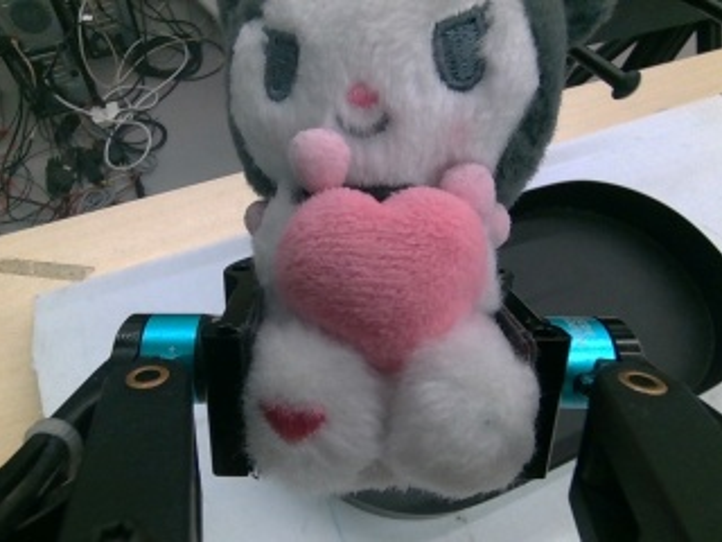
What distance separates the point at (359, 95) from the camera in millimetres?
I'd estimate 60 millimeters.
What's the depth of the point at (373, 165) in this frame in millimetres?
Roughly 62 millimeters.
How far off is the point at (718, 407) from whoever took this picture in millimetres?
308 millimeters from the camera.
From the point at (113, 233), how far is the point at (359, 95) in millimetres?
I get 340 millimeters.
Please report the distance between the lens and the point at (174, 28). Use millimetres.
It's 1473 millimeters away.
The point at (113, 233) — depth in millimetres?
Approximately 346 millimeters.
